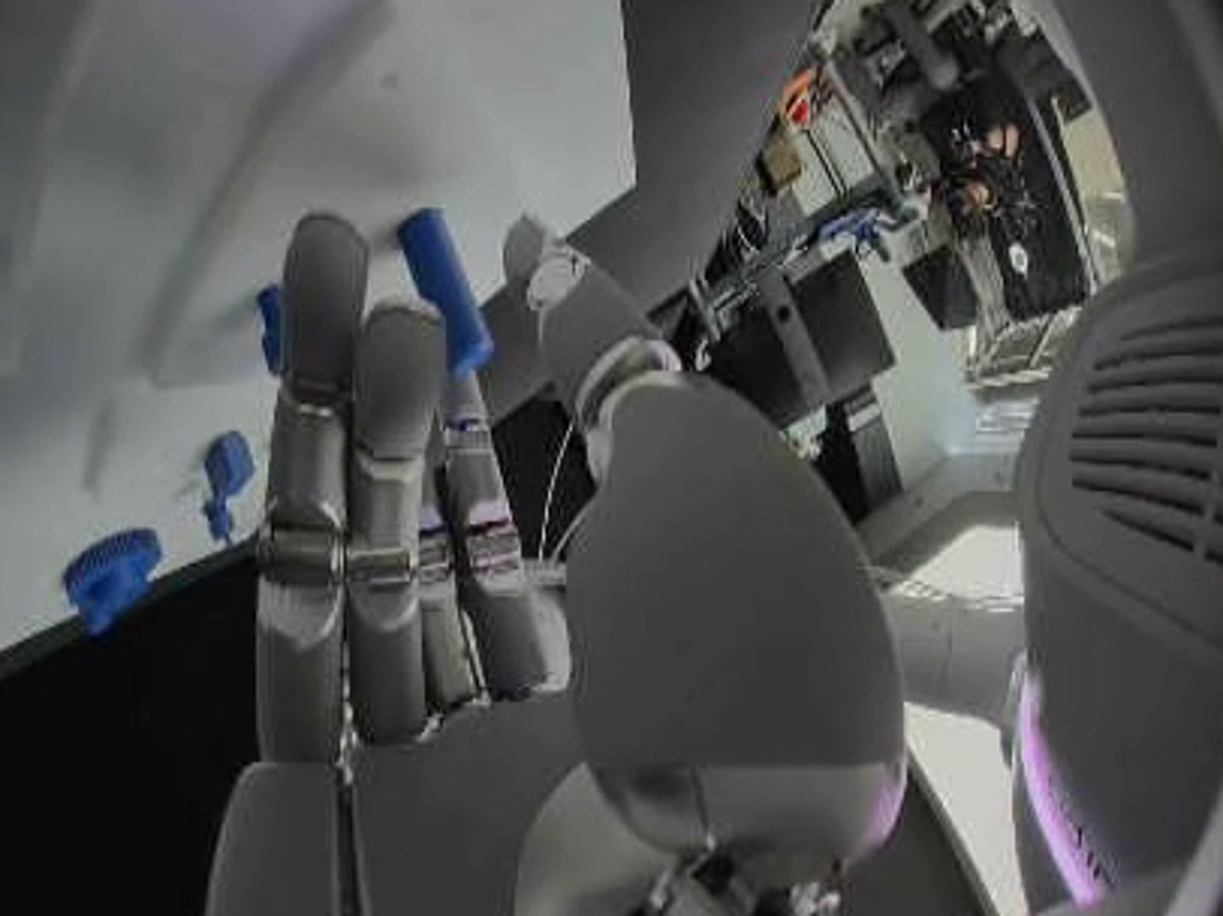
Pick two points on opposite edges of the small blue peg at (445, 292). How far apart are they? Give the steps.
Actual span ≈ 4.7 cm
Edges: (413, 212), (477, 368)
Span in the image = √((477 − 413)² + (368 − 212)²) = 169 px
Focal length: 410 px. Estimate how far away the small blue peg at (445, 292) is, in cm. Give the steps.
Distance from the camera = focal length × actual span ÷ span in the image = 410 × 4.7 ÷ 169 = 11.4 cm
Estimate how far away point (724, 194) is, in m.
0.306
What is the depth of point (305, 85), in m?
0.060
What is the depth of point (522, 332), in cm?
33.9
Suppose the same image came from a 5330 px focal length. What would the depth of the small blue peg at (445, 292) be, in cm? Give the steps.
Distance from the camera = focal length × actual span ÷ span in the image = 5330 × 4.7 ÷ 169 = 148.2 cm
